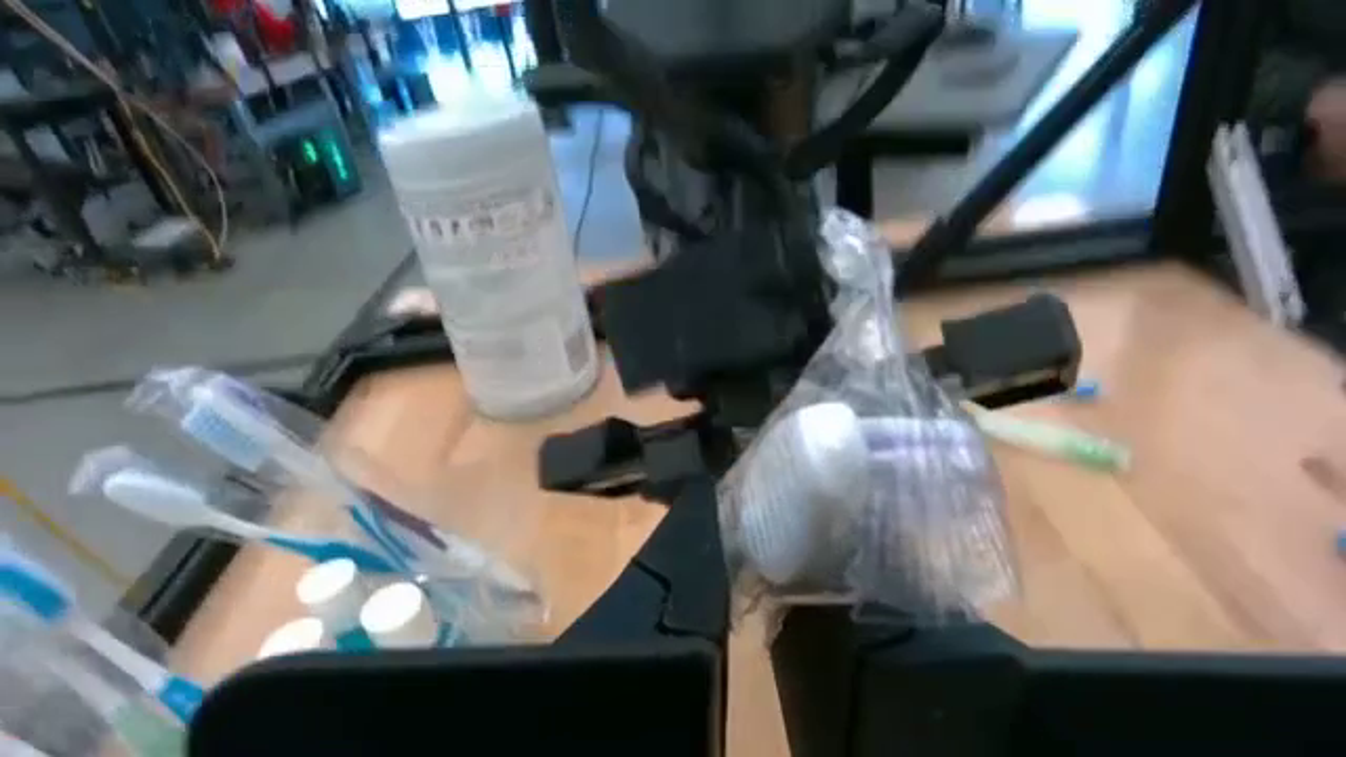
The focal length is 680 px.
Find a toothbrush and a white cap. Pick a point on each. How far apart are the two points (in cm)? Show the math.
Toothbrush: pixel (148, 493), depth: about 23.3 cm
White cap: pixel (400, 621), depth: about 24.6 cm
Offset in the image plane: about 9.6 cm
Depth offset = 24.6 - 23.3 = 1.3 cm
Distance = sqrt(offset in the image plane^2 + depth offset^2) = sqrt(9.6^2 + 1.3^2) = 9.7 cm
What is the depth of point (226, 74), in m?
3.692
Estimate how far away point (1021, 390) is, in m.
0.225
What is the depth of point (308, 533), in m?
0.272
